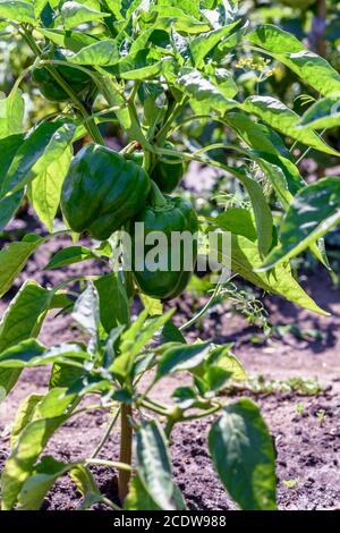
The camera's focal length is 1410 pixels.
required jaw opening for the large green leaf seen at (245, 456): 0.04 m
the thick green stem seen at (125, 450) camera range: 1.26 m
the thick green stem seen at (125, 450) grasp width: 0.01 m
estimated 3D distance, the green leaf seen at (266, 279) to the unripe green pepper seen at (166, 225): 0.14 m
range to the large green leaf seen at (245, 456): 1.05 m
